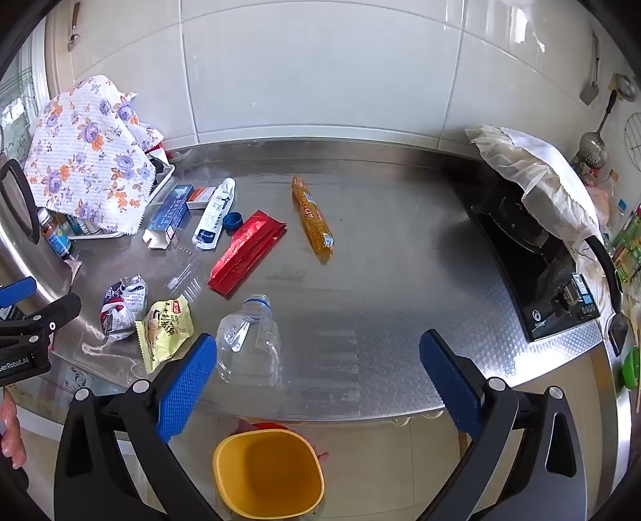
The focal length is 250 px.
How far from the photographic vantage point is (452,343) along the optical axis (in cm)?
25.2

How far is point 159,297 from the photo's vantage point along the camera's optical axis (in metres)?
0.280

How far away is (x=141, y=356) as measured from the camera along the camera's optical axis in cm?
22.4

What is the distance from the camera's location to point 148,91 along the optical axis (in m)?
0.355

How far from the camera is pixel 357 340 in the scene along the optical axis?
0.845ft

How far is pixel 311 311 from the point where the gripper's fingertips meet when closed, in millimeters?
152

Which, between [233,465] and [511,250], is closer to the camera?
[511,250]

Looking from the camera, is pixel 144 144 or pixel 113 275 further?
pixel 144 144

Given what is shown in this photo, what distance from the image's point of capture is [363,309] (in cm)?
28.3

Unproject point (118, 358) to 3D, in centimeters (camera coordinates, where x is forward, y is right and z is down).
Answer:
(21.6, -25.5, 12.0)

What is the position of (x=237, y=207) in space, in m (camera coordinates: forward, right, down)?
(0.403, -0.143, -0.096)

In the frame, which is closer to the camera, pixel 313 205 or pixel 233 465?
pixel 313 205

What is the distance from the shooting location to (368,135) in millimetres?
492

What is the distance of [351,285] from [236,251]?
161mm

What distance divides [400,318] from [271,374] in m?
0.159

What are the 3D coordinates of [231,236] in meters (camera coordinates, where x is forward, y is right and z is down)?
(0.355, -0.133, -0.041)

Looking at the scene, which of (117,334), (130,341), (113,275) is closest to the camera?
(117,334)

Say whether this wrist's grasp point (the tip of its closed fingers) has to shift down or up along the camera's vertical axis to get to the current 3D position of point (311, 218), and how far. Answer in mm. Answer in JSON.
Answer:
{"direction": "up", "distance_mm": 100}

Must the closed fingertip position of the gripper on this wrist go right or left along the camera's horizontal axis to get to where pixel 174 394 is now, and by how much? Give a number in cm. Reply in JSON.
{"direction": "left", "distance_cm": 5.0}

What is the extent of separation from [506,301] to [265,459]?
66.0cm

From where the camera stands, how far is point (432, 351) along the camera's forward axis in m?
0.093

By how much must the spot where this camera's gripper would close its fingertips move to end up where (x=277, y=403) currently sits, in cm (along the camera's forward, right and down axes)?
(8.1, -4.3, 10.0)

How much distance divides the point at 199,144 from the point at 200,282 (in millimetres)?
386

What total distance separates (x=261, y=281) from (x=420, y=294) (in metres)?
0.205

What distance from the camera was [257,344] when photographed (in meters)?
0.250

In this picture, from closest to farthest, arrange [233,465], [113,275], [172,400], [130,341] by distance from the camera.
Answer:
[172,400]
[130,341]
[113,275]
[233,465]

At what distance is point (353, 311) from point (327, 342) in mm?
50
